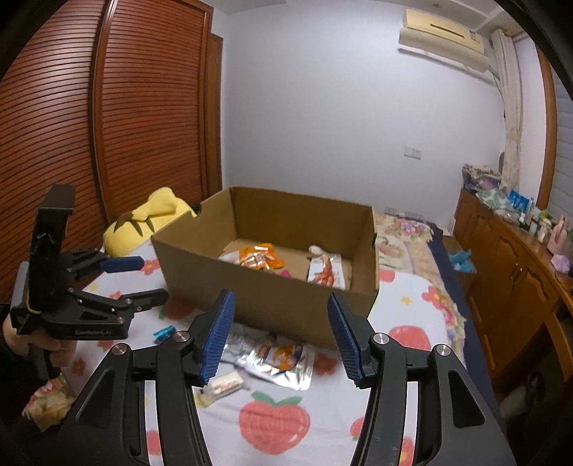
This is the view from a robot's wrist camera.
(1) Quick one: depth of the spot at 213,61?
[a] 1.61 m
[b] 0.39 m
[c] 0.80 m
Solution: a
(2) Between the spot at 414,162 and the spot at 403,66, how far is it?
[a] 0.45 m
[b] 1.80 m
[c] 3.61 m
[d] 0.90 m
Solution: d
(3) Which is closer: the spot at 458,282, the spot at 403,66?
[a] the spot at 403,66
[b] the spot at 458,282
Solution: b
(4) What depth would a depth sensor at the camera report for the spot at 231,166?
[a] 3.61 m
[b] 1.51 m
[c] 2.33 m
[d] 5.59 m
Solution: c
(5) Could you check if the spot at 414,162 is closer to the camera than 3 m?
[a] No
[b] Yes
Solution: b
